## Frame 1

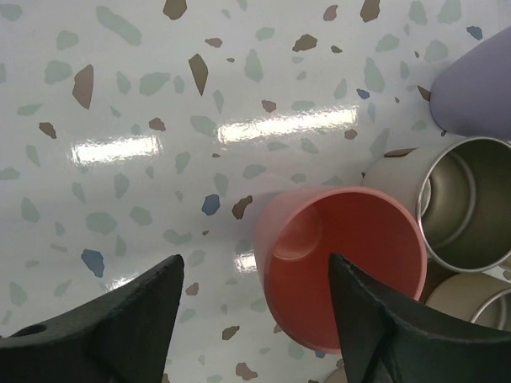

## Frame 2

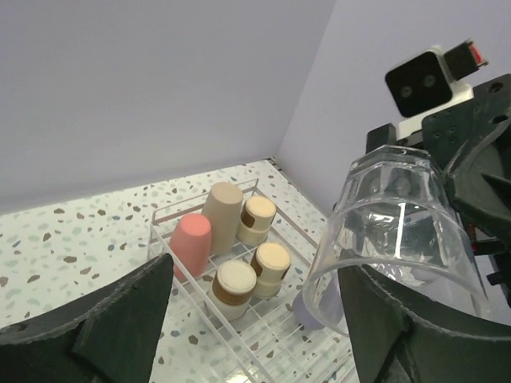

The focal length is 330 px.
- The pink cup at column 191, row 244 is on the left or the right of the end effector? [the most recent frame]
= left
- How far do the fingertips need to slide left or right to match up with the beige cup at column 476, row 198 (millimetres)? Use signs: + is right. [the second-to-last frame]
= 149
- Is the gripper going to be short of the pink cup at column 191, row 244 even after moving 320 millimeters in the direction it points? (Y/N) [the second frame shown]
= N
